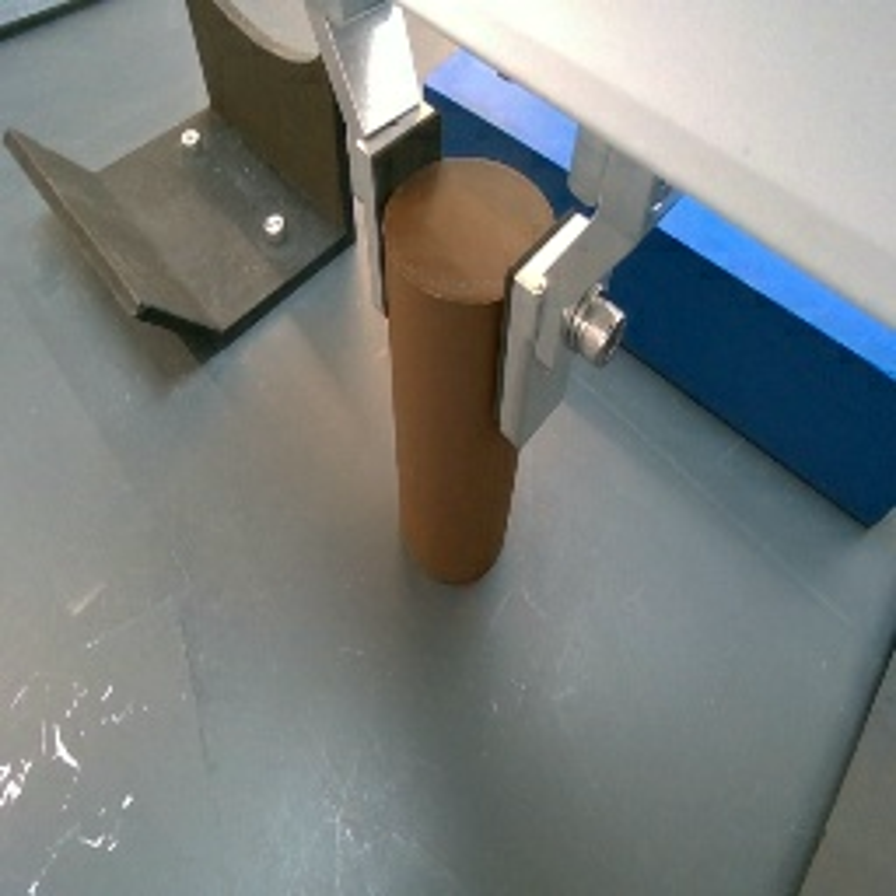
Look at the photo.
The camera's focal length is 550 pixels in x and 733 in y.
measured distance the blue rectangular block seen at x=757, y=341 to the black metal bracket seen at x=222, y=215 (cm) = 24
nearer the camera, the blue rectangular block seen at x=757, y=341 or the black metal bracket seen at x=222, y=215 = blue rectangular block
